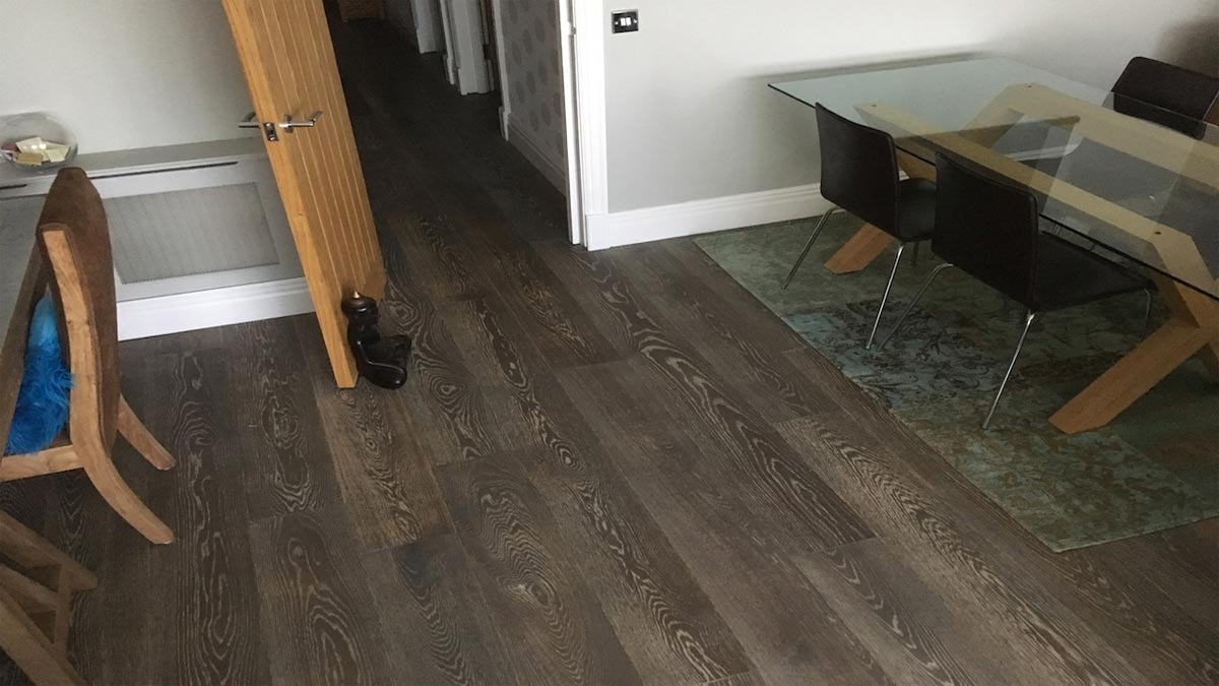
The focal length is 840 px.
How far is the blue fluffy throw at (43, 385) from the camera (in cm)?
179.8
